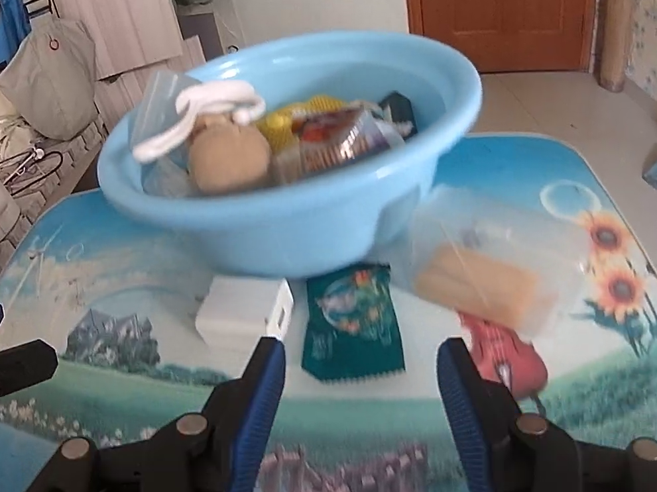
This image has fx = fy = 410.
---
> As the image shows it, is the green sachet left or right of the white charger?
Right.
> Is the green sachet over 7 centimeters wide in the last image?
No.
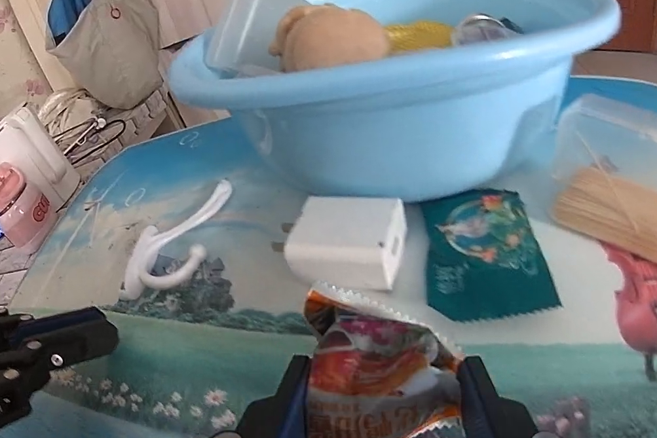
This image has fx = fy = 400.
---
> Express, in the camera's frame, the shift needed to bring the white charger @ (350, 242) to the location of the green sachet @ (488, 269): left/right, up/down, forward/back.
5.7 centimeters to the right, then 1.1 centimeters down, then 0.0 centimeters back.
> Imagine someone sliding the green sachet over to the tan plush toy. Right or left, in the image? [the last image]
Left.
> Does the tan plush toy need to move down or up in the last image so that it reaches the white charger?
Down.
